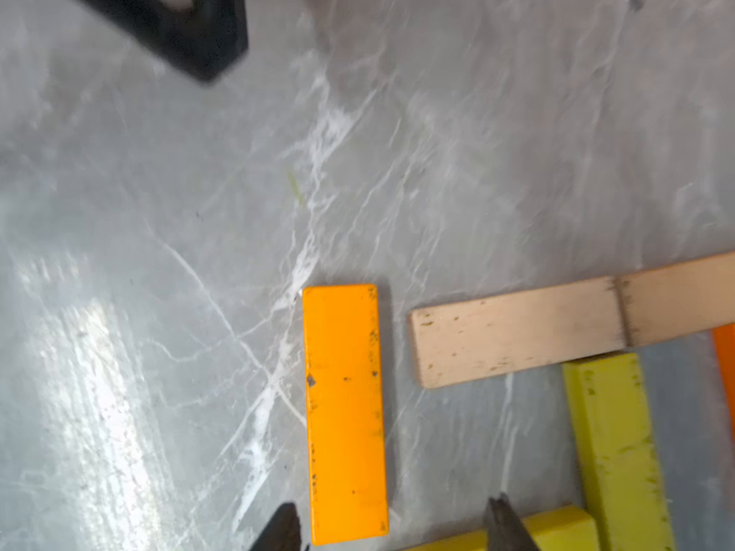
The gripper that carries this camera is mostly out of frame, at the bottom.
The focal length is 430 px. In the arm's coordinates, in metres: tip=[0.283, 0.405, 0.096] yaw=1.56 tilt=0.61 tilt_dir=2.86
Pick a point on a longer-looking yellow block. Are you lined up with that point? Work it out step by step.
Longer-looking yellow block: pixel (619, 471)
Where the gripper would land if it went straight down: (363, 447)
Offset right in the picture ≈ 0.106 m
Offset up in the picture ≈ -0.011 m
Picture right, in the arm's axes = (cos(yaw), sin(yaw)) = (cos(1.56), sin(1.56)) = (0.011, 1.000)
Picture up, in the arm's axes = (-sin(yaw), cos(yaw)) = (-1.000, 0.011)
Move = offset right × picture right + offset up × picture up = 0.106 × (0.011, 1.000) + (-0.011) × (-1.000, 0.011) = (0.012, 0.106) m
Goal = tip + move = (0.283, 0.405) + (0.012, 0.106) = (0.295, 0.511) m
Distance to move = √(0.012² + 0.106²) = 0.107 m
Lined up (within 0.02 m)? 0.107 ≥ 0.02, so no
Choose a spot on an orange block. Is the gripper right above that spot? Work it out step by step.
Orange block: pixel (346, 413)
Where the gripper would land if it went straight down: (363, 447)
Offset right in the picture ≈ -0.007 m
Offset up in the picture ≈ 0.013 m
Picture right, in the arm's axes = (cos(yaw), sin(yaw)) = (cos(1.56), sin(1.56)) = (0.011, 1.000)
Picture up, in the arm's axes = (-sin(yaw), cos(yaw)) = (-1.000, 0.011)
Move = offset right × picture right + offset up × picture up = -0.007 × (0.011, 1.000) + 0.013 × (-1.000, 0.011) = (-0.013, -0.007) m
Goal = tip + move = (0.283, 0.405) + (-0.013, -0.007) = (0.270, 0.398) m
Distance to move = √((-0.013)² + (-0.007)²) = 0.015 m
Lined up (within 0.02 m)? 0.015 < 0.02, so yes
